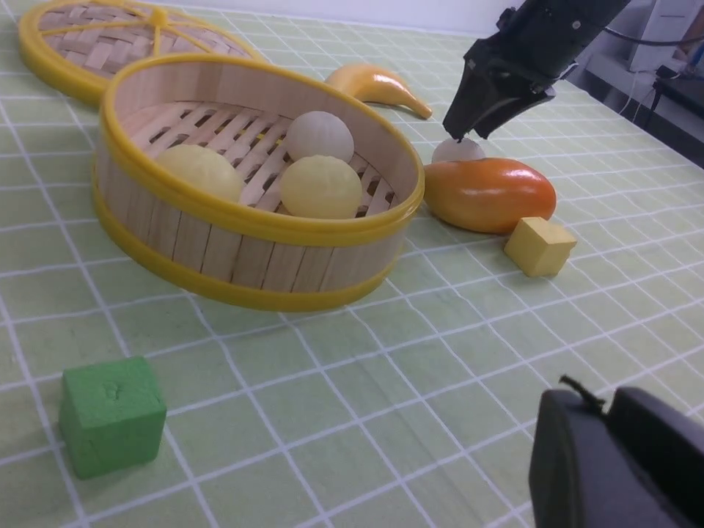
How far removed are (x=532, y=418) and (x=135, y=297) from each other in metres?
0.245

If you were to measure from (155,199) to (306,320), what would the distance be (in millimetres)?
114

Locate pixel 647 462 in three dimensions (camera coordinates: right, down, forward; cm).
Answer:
(4.2, 2.8, 9.4)

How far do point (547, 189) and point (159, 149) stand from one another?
31.6 cm

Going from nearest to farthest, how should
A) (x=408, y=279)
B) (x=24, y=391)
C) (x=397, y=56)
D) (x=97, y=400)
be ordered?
1. (x=97, y=400)
2. (x=24, y=391)
3. (x=408, y=279)
4. (x=397, y=56)

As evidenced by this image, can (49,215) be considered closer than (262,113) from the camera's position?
Yes

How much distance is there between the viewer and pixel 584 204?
27.10 inches

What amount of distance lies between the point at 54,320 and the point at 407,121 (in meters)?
0.465

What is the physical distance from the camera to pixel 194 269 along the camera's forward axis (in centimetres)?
38.6

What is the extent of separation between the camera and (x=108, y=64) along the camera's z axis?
0.537 m

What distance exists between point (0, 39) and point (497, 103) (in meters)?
0.424

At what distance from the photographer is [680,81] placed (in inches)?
48.28

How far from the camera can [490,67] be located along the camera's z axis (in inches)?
20.86

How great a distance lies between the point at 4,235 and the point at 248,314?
14.7 cm

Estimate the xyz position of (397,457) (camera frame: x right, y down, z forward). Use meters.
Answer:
(0.024, 0.101, 0.343)

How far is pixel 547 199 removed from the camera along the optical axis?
55.9cm

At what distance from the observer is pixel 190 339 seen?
36.2cm

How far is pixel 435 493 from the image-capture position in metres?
0.333

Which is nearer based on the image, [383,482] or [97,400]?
[97,400]

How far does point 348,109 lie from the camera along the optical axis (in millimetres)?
535

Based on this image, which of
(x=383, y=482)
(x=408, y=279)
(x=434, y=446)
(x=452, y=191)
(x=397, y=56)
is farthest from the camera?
(x=397, y=56)

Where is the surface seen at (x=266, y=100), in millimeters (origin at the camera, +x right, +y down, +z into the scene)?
(-70, -134, 544)

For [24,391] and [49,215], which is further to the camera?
[49,215]
